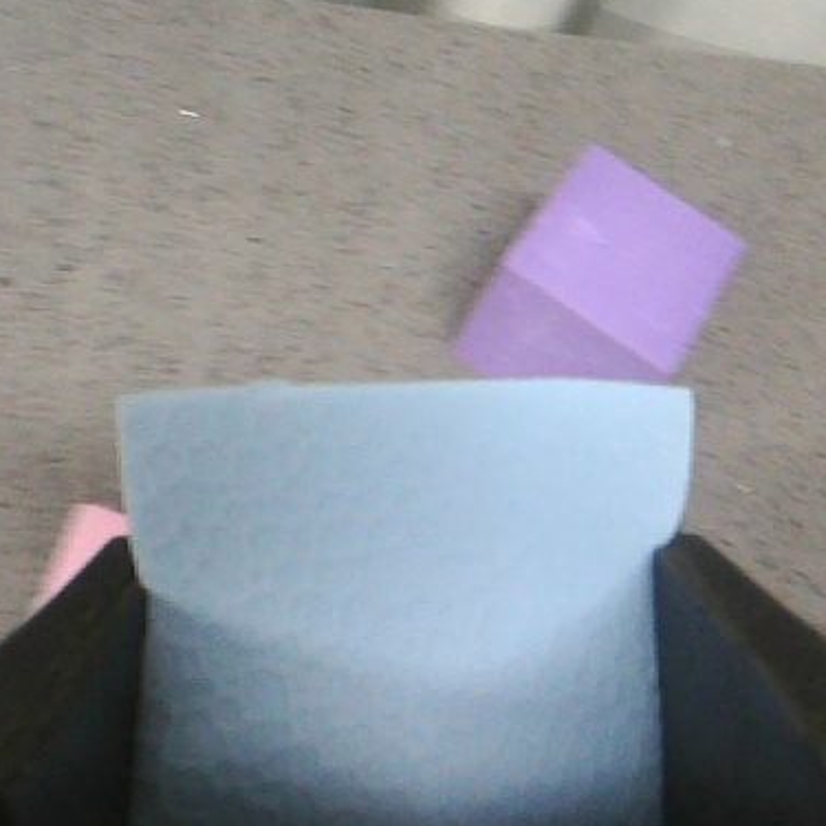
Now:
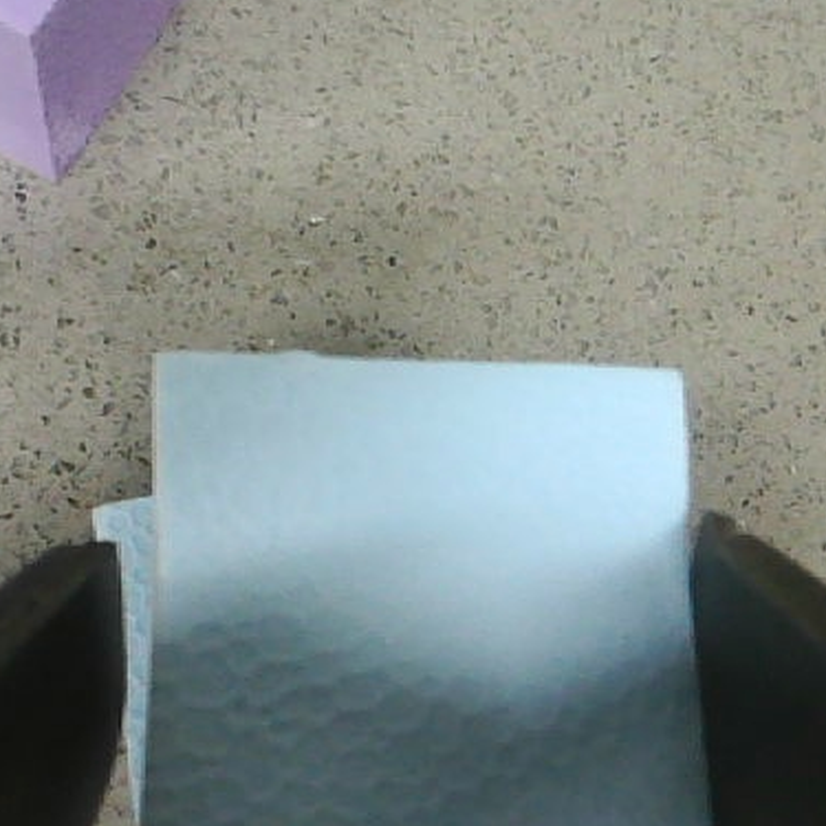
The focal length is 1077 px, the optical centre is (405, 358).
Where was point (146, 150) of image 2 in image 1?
hidden
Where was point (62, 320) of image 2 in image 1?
hidden
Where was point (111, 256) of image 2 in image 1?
hidden
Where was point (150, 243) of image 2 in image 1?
hidden
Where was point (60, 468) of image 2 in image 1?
hidden
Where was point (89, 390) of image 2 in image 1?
hidden
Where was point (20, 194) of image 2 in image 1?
hidden
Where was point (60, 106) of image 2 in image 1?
hidden
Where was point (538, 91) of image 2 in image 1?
out of view
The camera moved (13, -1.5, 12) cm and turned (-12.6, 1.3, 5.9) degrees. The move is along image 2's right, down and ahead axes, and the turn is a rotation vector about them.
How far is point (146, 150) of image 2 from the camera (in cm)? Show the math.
In image 1: hidden, so can't triangulate
Depth by eye ≈ 24.7 cm
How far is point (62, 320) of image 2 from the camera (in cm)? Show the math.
In image 1: hidden, so can't triangulate
Depth by eye ≈ 23.2 cm
